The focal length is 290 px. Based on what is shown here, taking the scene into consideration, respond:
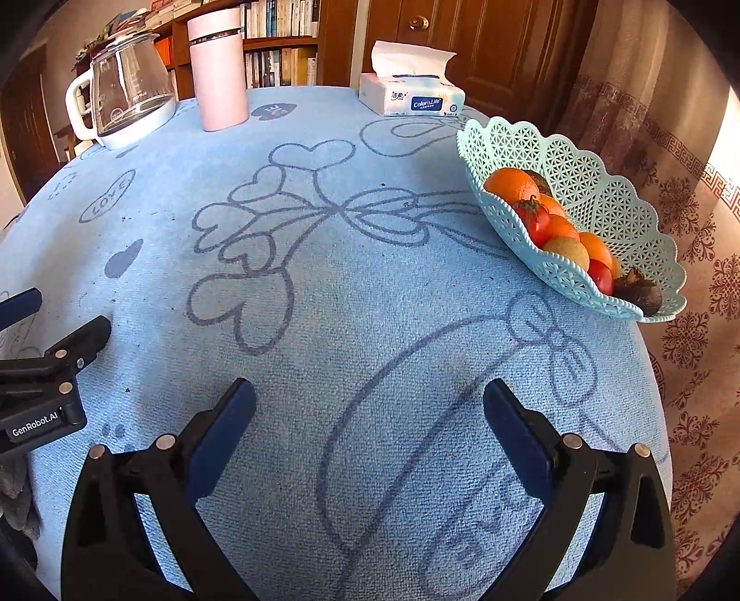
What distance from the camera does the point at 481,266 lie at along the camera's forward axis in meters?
0.165

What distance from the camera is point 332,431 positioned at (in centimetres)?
10.4

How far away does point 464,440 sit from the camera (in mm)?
105

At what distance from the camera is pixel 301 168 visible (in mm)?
210

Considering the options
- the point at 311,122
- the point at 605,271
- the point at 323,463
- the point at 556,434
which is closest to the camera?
the point at 556,434

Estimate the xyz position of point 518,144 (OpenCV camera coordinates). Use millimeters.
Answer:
(145, -152, 213)

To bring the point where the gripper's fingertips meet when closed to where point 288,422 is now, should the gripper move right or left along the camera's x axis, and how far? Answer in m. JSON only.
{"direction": "left", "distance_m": 0.033}

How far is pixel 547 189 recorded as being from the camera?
0.191 metres

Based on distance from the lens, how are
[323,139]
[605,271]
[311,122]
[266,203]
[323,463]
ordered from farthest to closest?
[311,122] > [323,139] > [266,203] > [605,271] > [323,463]

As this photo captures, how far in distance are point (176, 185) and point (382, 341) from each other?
0.222 meters

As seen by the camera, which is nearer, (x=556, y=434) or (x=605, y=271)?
(x=556, y=434)

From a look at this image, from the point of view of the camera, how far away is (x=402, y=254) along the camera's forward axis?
164mm

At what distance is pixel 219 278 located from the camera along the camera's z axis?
0.143 metres

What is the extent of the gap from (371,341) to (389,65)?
0.370m

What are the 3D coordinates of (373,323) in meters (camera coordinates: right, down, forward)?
(0.003, 0.010, 0.135)

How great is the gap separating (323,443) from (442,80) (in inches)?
17.15

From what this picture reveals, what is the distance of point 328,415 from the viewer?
10.8 centimetres

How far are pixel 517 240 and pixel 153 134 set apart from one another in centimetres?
46.5

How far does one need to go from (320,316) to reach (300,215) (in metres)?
0.079

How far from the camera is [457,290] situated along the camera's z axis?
0.152 m

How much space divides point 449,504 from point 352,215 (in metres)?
0.169

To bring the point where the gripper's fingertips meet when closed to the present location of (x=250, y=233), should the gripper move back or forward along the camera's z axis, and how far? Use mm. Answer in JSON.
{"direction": "forward", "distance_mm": 35}

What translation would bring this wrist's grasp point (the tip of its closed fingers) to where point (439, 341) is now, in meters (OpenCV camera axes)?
(0.033, -0.018, 0.003)

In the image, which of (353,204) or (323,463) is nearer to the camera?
(323,463)

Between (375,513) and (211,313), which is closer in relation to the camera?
(375,513)

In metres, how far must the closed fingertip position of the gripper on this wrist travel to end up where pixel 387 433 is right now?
0.029

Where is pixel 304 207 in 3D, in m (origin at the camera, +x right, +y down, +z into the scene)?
(-0.042, -0.064, 0.181)
